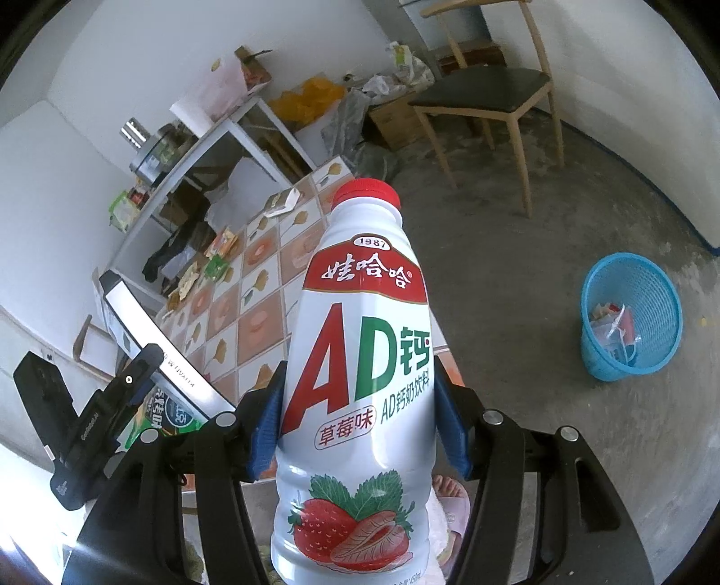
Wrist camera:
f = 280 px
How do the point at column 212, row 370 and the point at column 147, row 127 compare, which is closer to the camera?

The point at column 212, row 370

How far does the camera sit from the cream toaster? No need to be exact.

I can't find the cream toaster in this picture.

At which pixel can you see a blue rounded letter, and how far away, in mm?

I don't see the blue rounded letter anywhere in the frame.

